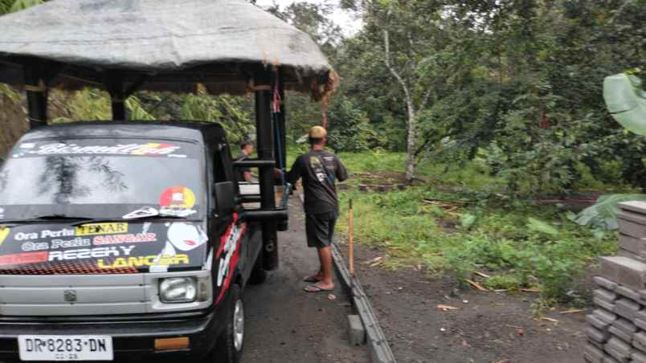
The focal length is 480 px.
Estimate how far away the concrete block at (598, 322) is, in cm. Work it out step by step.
Edges: (586, 316), (607, 328)
Actual span ~ 18.3 cm
Span in pixels = sqrt((607 - 586)**2 + (328 - 316)**2) = 24 px
Distance from the camera = focal length * actual span / span in pixels = 480 * 18.3 / 24 = 366.0 cm
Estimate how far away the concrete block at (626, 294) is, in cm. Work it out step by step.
Edges: (616, 288), (640, 298)
Actual span ~ 17.5 cm
Span in pixels = sqrt((640 - 616)**2 + (298 - 288)**2) = 26 px
Distance from the camera = focal length * actual span / span in pixels = 480 * 17.5 / 26 = 323.1 cm
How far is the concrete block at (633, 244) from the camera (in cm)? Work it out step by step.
Edges: (618, 243), (645, 243)
Actual span ~ 21.6 cm
Span in pixels = 645 - 618 = 27 px
Distance from the camera = focal length * actual span / span in pixels = 480 * 21.6 / 27 = 384.0 cm
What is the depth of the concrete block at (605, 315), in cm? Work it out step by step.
Edges: (592, 310), (614, 320)
Actual span ~ 17.6 cm
Span in pixels = sqrt((614 - 592)**2 + (320 - 310)**2) = 24 px
Distance from the camera = focal length * actual span / span in pixels = 480 * 17.6 / 24 = 352.0 cm
